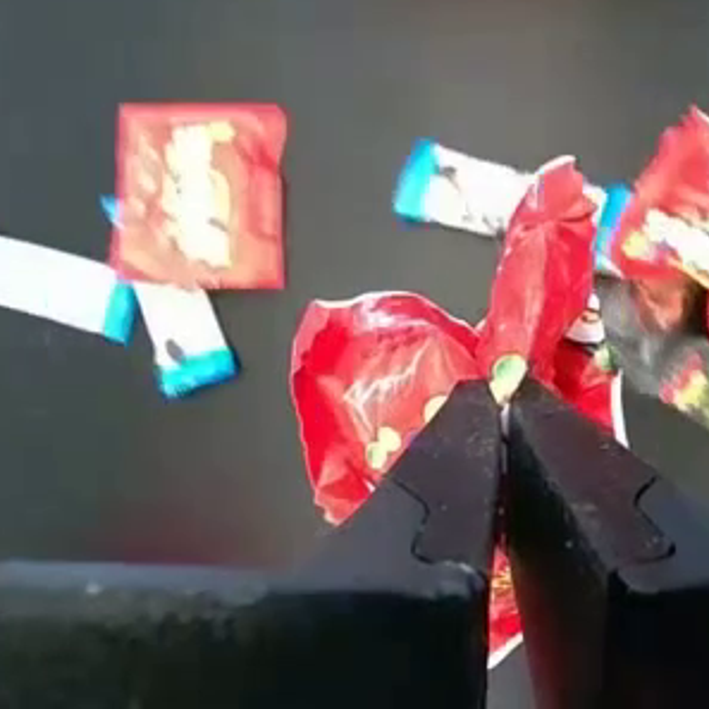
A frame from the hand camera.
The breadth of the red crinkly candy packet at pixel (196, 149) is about 75 mm.
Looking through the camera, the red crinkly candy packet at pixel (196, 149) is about 350 mm away.
